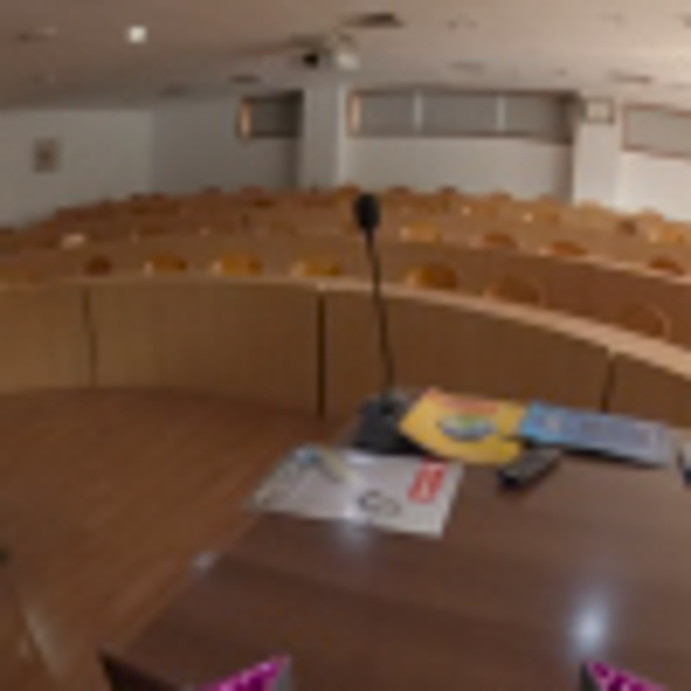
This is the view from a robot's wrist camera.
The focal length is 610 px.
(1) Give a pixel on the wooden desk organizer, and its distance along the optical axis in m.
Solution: Wooden desk organizer not visible
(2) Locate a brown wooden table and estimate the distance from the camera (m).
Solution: [431, 625], 0.6 m
